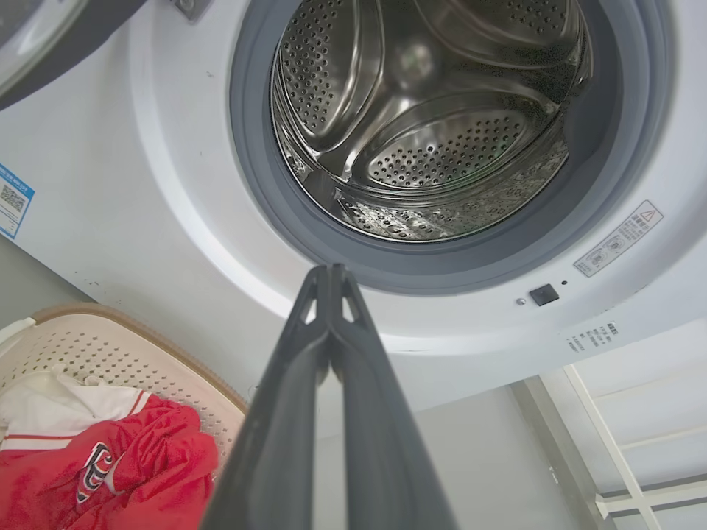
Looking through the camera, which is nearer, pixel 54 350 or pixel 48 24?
pixel 48 24

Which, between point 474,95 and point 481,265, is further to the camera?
point 474,95

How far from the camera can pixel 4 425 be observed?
355 mm

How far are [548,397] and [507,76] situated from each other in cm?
158.9

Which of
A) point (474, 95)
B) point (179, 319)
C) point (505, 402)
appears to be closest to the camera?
point (179, 319)

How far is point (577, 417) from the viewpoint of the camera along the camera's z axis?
1.834m

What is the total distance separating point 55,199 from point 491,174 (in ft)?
2.308

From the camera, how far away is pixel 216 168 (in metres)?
0.345

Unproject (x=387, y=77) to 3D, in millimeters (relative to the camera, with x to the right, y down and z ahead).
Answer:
(58, -327, 625)

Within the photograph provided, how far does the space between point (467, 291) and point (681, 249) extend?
7.33 inches

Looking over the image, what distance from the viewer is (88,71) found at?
0.917 ft

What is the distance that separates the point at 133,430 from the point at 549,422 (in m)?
1.701

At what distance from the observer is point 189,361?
0.409m

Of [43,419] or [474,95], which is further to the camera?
[474,95]

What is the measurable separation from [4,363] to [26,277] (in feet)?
0.588

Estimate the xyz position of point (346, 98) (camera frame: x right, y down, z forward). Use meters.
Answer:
(-0.014, -0.306, 0.658)

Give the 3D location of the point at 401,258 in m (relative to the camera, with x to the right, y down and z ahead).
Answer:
(0.054, -0.007, 0.424)

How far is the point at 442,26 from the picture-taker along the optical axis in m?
0.560

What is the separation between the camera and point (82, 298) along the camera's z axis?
18.83 inches

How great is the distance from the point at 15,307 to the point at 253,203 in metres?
0.341

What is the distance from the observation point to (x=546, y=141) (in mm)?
656

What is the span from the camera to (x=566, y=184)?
0.344 meters

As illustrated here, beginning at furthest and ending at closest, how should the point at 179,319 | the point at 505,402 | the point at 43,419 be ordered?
the point at 505,402
the point at 179,319
the point at 43,419
